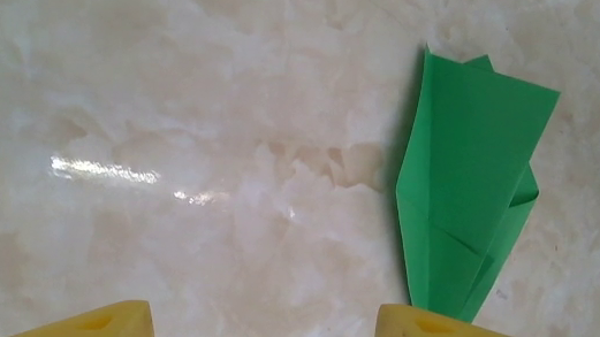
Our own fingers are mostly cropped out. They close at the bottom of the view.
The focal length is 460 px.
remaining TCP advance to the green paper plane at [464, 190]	6 in
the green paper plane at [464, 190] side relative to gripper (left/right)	Right
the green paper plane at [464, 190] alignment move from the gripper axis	5 in to the right, then 2 in down
